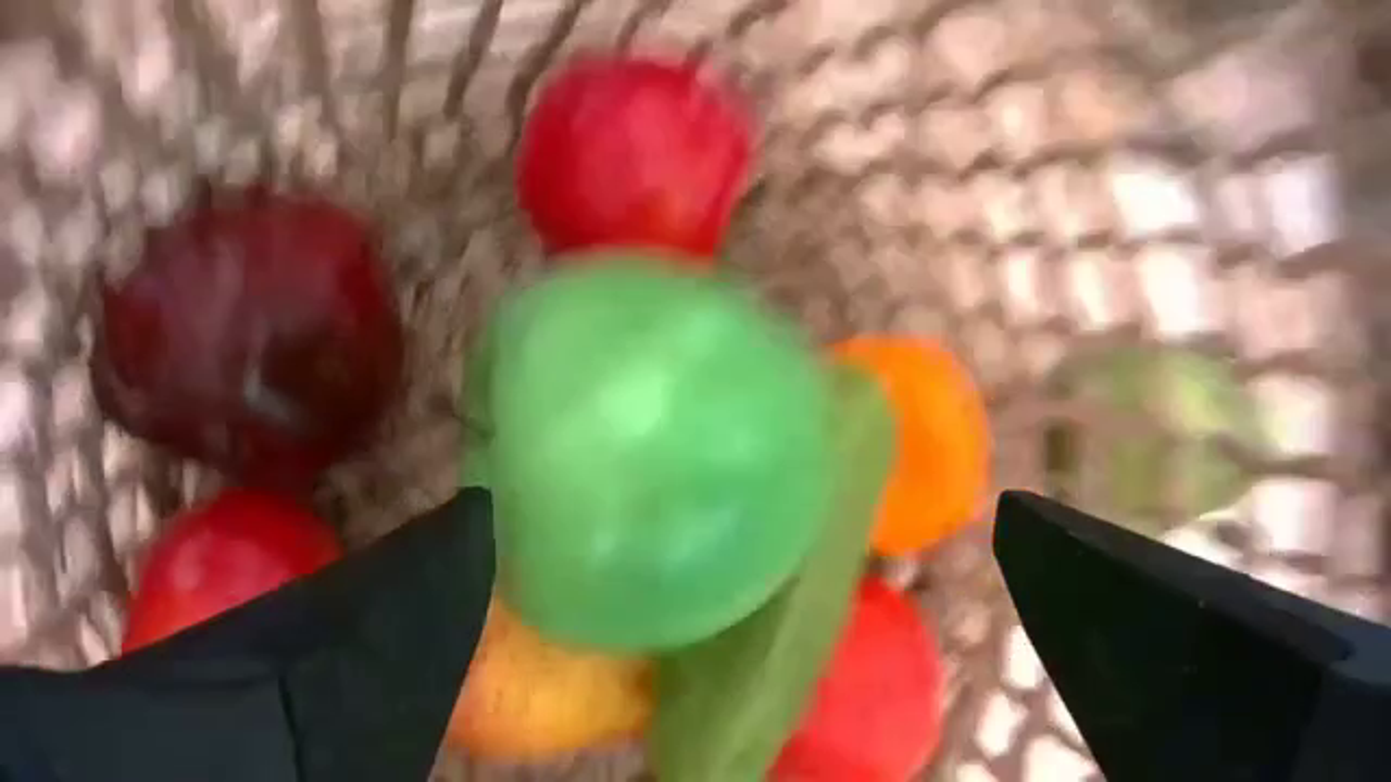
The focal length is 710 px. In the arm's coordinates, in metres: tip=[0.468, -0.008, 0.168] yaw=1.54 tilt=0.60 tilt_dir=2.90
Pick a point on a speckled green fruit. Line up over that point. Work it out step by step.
Speckled green fruit: at (648, 389)
Where the gripper would land: (728, 520)
Offset right in the picture ≈ -0.017 m
Offset up in the picture ≈ 0.023 m
Picture right, in the arm's axes = (cos(yaw), sin(yaw)) = (cos(1.54), sin(1.54)) = (0.031, 1.000)
Picture up, in the arm's axes = (-sin(yaw), cos(yaw)) = (-1.000, 0.031)
Move = offset right · picture right + offset up · picture up = -0.017 · (0.031, 1.000) + 0.023 · (-1.000, 0.031) = (-0.024, -0.016) m
Goal = tip + move = (0.468, -0.008) + (-0.024, -0.016) = (0.444, -0.024) m
Distance to move = √((-0.024)² + (-0.016)²) = 0.029 m
Lined up before moving (within 0.02 m)? 0.029 ≥ 0.02, so no
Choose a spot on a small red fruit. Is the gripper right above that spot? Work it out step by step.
Small red fruit: at (248, 541)
Where the gripper would land: (728, 520)
Offset right in the picture ≈ -0.121 m
Offset up in the picture ≈ -0.004 m
Picture right, in the arm's axes = (cos(yaw), sin(yaw)) = (cos(1.54), sin(1.54)) = (0.031, 1.000)
Picture up, in the arm's axes = (-sin(yaw), cos(yaw)) = (-1.000, 0.031)
Move = offset right · picture right + offset up · picture up = -0.121 · (0.031, 1.000) + (-0.004) · (-1.000, 0.031) = (0.000, -0.121) m
Goal = tip + move = (0.468, -0.008) + (0.000, -0.121) = (0.468, -0.129) m
Distance to move = √(0.000² + (-0.121)²) = 0.121 m
Lined up (within 0.02 m)? 0.121 ≥ 0.02, so no
